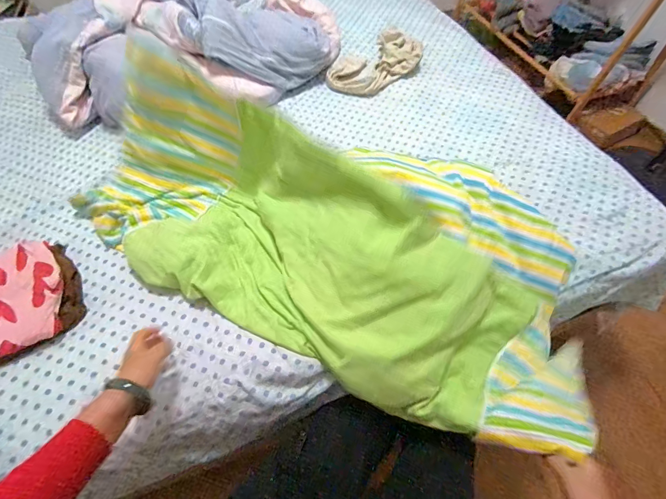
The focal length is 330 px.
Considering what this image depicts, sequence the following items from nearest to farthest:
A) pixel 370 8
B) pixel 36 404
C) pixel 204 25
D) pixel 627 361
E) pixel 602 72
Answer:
pixel 36 404 < pixel 204 25 < pixel 627 361 < pixel 370 8 < pixel 602 72

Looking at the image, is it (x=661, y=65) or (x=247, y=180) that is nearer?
(x=247, y=180)

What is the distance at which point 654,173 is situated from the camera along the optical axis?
1.475 metres

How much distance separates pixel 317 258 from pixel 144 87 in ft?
1.596

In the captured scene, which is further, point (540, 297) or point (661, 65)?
point (661, 65)

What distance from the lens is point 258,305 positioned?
631 mm

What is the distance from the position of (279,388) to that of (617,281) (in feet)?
2.374

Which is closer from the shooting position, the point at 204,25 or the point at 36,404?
the point at 36,404

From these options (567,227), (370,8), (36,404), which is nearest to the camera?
(36,404)

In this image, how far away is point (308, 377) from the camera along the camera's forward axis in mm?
594

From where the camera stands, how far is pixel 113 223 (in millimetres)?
734

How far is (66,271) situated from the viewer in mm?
671

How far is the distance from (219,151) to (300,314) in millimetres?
451

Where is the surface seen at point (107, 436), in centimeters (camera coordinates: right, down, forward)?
(-28.8, 23.9, 42.5)

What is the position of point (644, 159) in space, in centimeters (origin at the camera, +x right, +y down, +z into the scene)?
(141.0, -40.7, 150.7)

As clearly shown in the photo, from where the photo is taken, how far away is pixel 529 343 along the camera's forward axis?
0.641m

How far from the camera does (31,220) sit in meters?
0.792

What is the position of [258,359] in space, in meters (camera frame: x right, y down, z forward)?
(-0.131, 0.193, 0.586)

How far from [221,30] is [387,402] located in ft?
3.207

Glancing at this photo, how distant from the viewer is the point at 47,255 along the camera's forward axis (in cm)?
66.1

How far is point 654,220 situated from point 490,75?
60.9cm

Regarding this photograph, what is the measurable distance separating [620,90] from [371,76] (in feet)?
4.361

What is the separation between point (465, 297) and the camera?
1.928 feet
